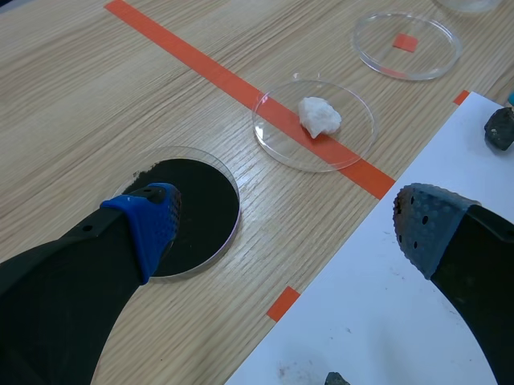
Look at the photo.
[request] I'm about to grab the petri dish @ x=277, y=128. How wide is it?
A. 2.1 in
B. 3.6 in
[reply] B.
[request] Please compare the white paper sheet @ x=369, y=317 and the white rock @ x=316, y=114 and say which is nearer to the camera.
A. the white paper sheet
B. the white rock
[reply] A.
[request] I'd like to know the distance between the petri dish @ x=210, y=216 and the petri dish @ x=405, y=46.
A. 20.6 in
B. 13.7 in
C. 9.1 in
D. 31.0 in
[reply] C.
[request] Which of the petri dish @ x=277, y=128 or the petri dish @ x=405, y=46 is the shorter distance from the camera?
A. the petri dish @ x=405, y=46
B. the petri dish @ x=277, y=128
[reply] B.
